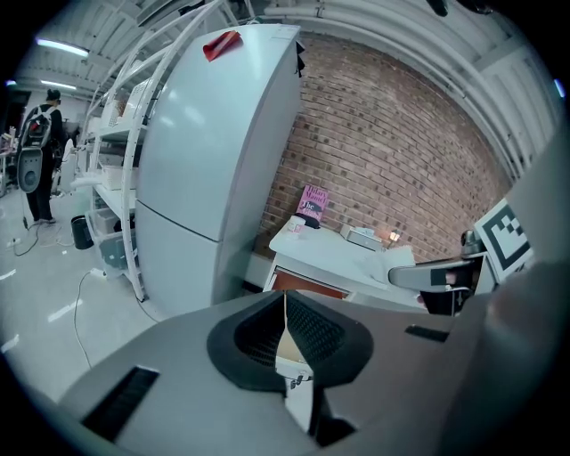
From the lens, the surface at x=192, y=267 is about 0.441 m away.
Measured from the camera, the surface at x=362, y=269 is 0.423 m away.
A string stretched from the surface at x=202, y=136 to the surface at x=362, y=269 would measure 0.678 m.
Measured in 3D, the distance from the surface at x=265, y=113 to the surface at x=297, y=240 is 0.462 m.
